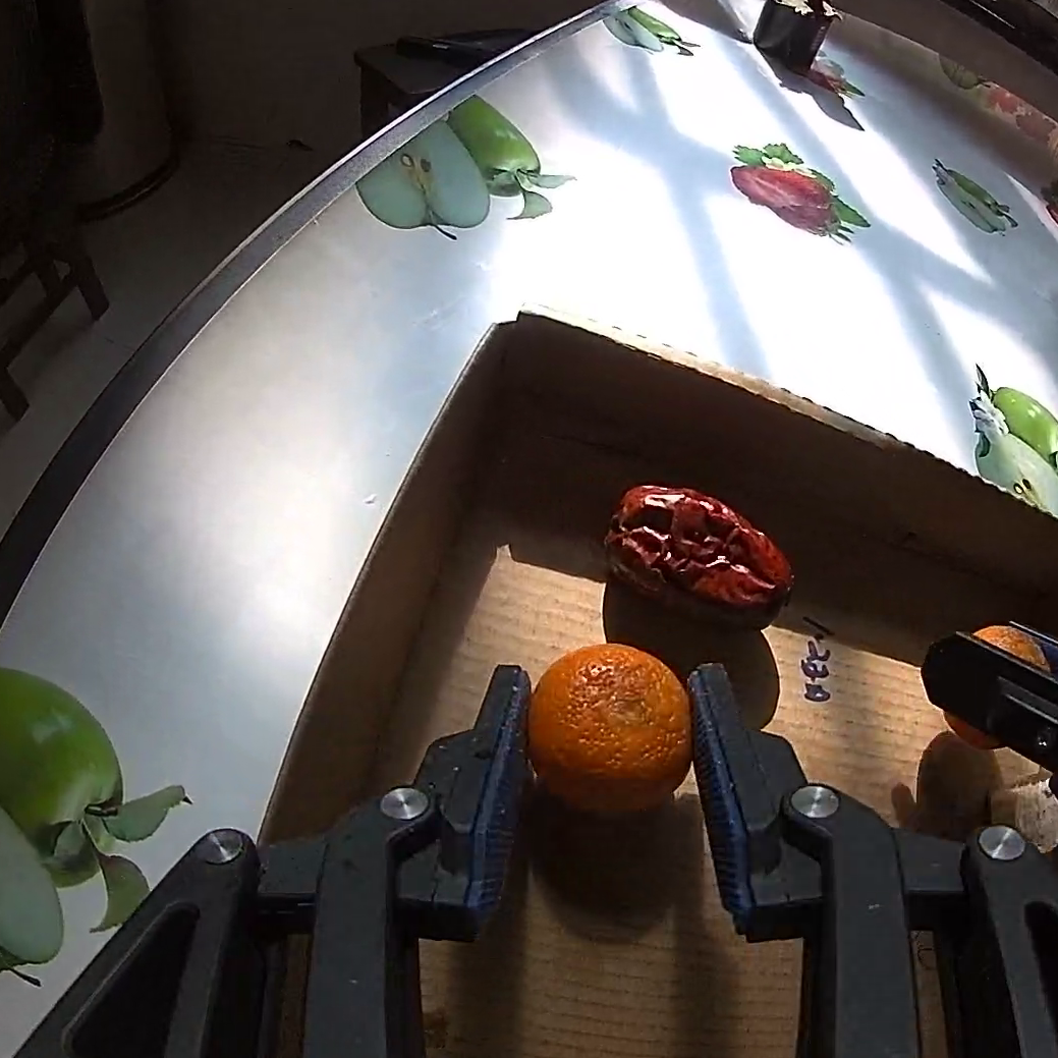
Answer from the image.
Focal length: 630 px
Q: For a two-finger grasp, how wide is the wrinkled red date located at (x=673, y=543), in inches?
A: 1.0
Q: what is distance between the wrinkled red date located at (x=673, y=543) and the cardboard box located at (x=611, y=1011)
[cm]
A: 10.8
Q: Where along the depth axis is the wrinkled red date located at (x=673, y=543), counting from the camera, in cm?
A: 13.7
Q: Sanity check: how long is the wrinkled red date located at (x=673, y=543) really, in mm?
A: 43
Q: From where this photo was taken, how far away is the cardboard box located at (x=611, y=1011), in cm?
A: 10.6
